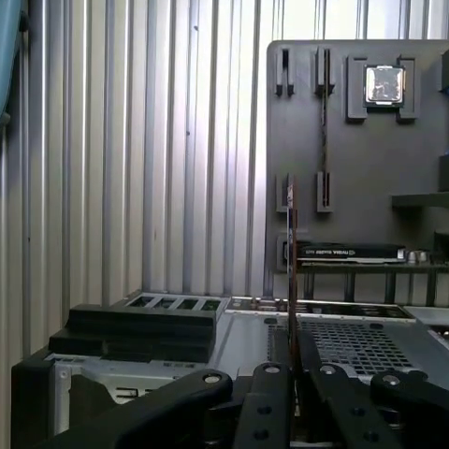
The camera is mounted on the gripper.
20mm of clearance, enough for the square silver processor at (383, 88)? no
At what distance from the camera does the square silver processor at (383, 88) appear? The camera is 32.4cm from the square silver processor at (383, 88).
